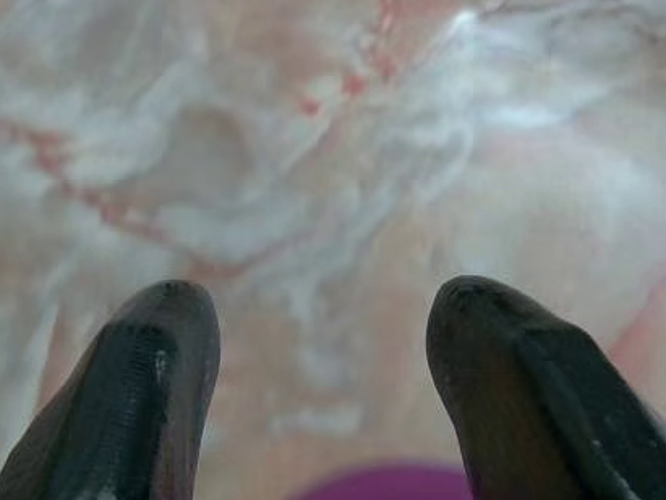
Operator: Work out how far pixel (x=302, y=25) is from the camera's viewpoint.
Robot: 33.5 cm
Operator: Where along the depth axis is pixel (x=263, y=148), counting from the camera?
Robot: 29.3 cm
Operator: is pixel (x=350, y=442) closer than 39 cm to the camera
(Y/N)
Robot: Y
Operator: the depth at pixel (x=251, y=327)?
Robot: 24.4 cm
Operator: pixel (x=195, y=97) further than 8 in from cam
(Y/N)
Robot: Y
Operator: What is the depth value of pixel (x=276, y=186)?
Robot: 27.9 cm
